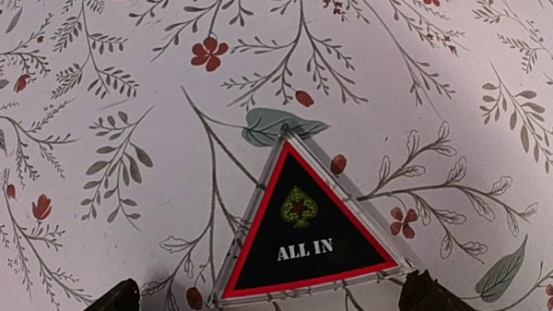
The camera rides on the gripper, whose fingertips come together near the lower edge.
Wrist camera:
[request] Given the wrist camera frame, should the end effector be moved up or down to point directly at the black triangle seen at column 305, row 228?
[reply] up
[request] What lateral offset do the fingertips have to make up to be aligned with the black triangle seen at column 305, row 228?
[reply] 0.4 inches to the right
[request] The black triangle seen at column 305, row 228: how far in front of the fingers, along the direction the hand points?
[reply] 0.7 inches
